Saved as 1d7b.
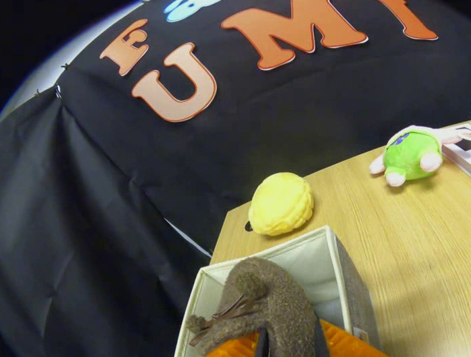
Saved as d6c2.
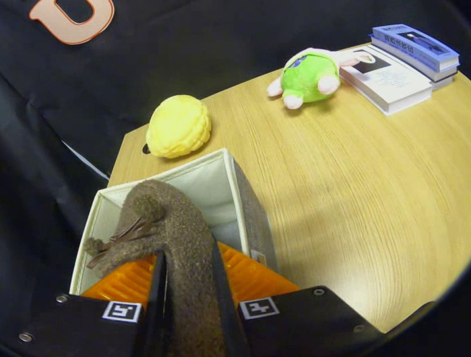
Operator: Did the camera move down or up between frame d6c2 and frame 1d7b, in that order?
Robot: Up.
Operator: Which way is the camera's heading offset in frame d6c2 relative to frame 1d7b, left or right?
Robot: Right.
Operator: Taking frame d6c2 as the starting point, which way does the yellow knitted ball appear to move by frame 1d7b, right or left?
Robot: Right.
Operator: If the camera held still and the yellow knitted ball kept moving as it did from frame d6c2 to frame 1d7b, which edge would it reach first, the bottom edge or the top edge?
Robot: The bottom edge.
